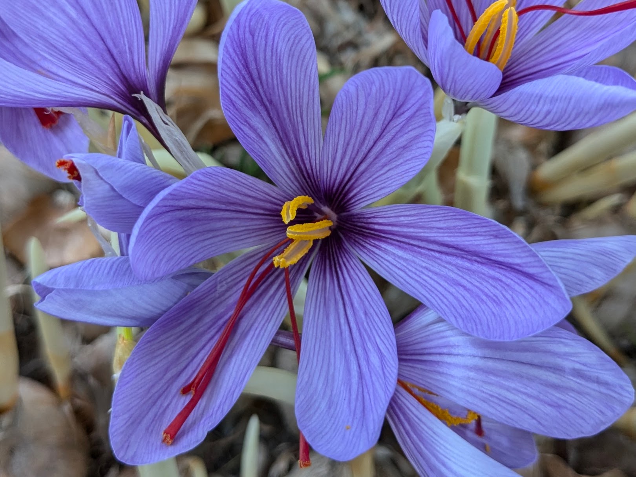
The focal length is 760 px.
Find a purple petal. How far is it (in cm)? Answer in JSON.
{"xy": [460, 267], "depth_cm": 9.7}
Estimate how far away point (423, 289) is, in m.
0.100
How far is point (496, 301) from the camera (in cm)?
9.4
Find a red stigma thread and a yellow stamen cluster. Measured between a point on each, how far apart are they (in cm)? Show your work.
Red stigma thread: at (219, 348), depth ≈ 10.3 cm
Yellow stamen cluster: at (300, 232), depth ≈ 10.4 cm
Difference in the image plane ≈ 1.9 cm
Depth difference = 10.4 - 10.3 = 0.1 cm
Distance = √(difference in the image plane² + depth difference²) = √(1.9² + 0.1²) = 1.9 cm
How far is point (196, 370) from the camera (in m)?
0.103
